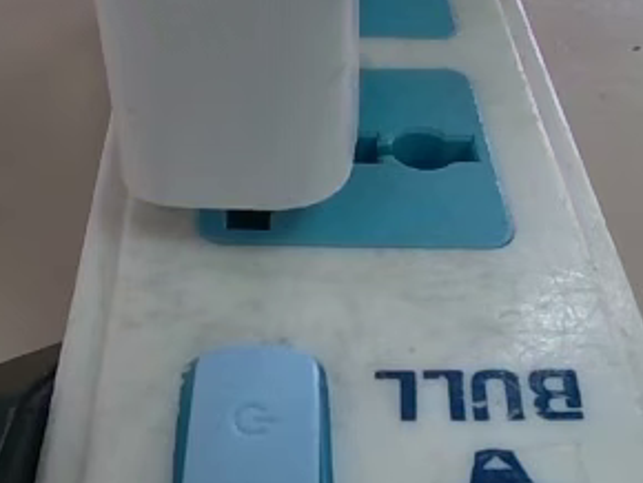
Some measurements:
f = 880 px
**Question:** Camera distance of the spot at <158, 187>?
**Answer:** 9.0cm

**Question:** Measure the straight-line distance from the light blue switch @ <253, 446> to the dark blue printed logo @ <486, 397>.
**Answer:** 2.3cm

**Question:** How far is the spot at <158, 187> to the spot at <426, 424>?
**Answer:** 3.6cm

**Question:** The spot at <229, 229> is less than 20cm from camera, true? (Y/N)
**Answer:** Y

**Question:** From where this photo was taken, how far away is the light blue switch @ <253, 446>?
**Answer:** 7.2cm

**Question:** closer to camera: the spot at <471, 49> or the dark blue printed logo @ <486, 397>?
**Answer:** The dark blue printed logo @ <486, 397>

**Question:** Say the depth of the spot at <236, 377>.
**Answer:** 7.7cm

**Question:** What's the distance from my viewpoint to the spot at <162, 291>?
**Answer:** 8.8cm

